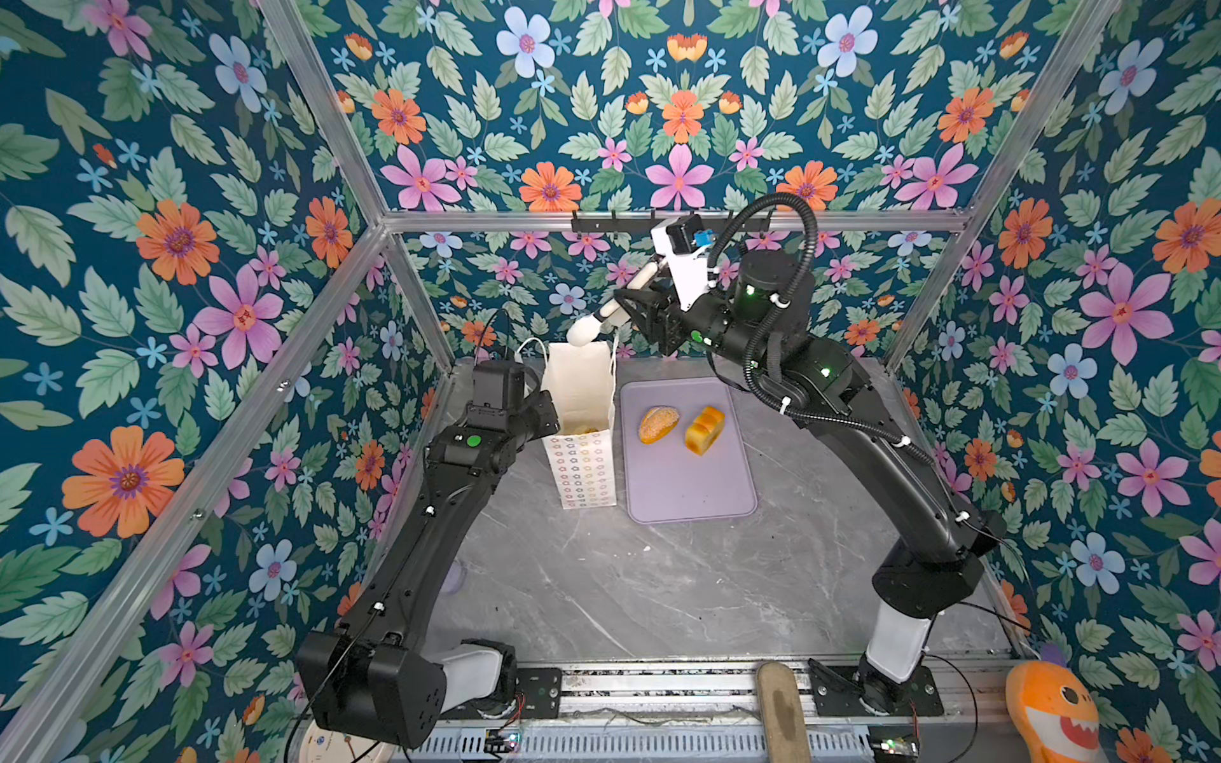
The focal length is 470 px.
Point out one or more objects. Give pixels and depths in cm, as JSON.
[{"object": "yellow loaf bread", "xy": [702, 435], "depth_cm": 100.1}, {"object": "oval brown bread roll", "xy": [656, 423], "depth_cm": 103.8}, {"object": "orange shark plush toy", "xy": [1055, 712], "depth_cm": 65.8}, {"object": "purple cutting mat", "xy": [664, 481], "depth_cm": 99.8}, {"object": "aluminium base rail", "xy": [661, 713], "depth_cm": 74.4}, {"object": "purple flat lid", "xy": [456, 577], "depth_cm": 85.7}]
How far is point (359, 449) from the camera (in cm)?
93.0
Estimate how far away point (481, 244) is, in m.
1.007
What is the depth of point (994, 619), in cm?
83.9
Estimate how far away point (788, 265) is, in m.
0.433
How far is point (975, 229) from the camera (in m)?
0.949
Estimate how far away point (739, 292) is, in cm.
44.7
